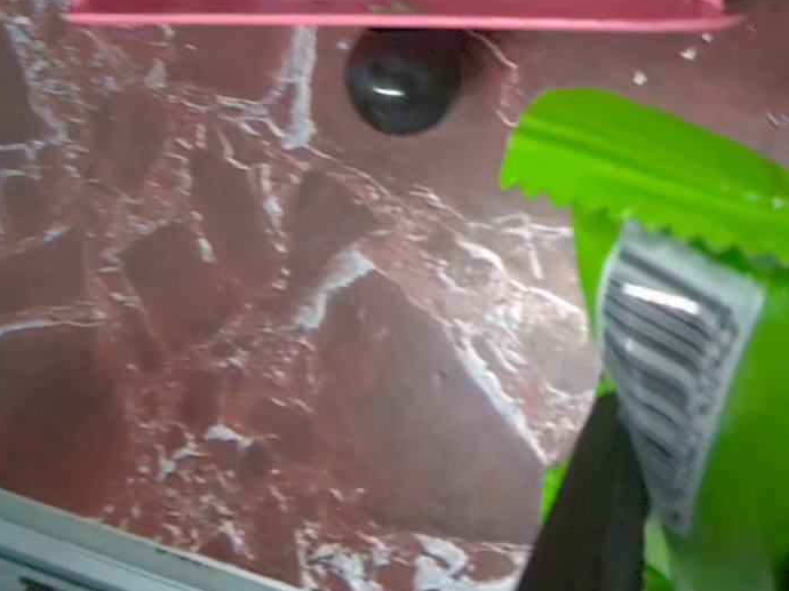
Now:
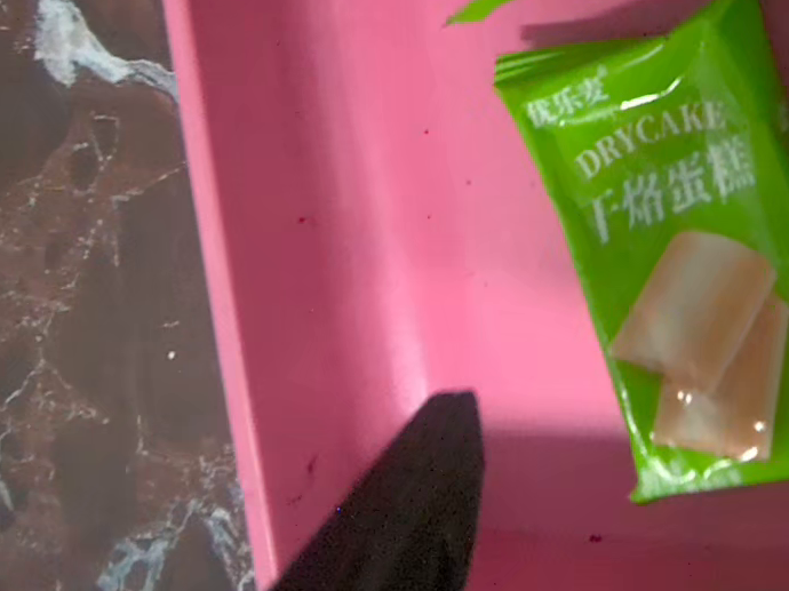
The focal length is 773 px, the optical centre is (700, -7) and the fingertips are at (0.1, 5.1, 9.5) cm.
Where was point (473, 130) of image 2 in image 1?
out of view
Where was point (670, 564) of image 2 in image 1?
[367, 5]
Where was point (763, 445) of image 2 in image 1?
out of view
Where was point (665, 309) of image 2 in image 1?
out of view
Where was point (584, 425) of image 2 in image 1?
out of view
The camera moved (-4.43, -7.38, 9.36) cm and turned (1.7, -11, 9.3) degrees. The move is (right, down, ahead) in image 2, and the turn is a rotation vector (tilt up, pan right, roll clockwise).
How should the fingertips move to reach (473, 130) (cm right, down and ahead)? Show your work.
In image 1: out of view, so can't triangulate
Estimated depth ≈ 15.3 cm
Right of the camera ≈ -4.5 cm
Down from the camera ≈ 2.5 cm
From the fingertips = (right, down, depth) − fingertips = (-4.5, 2.5, 15.3) − (0.1, 5.1, 9.5) = (-4.6, -2.6, 5.8) cm
Is that point where the fingertips would close? no
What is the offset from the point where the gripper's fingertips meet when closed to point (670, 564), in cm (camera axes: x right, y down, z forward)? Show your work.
In image 1: (367, 5)
Lens distortion: small
Without the rotation = (367, 5) rotated by (-1.7, 11, -9.3) degrees = (538, 66)
Parallax in y = 66 − 564 = -498 px
Pixels from centre = 66 − (-7) = 73 px
Depth = (focal length × move down − pixels from centre × move ahead) / parallax = (773 × (-7.38) − 73 × 9.36) / (-498) = (-5704.74 − 683.28) / (-498) = -6388.02 / (-498) = 12.8 cm
Right of the camera ≈ -0.5 cm
Down from the camera ≈ 8.8 cm
From the fingertips = (right, down, depth) − fingertips = (-0.5, 8.8, 12.8) − (0.1, 5.1, 9.5) = (-0.6, 3.7, 3.3) cm
Is that point where the fingertips would close? no
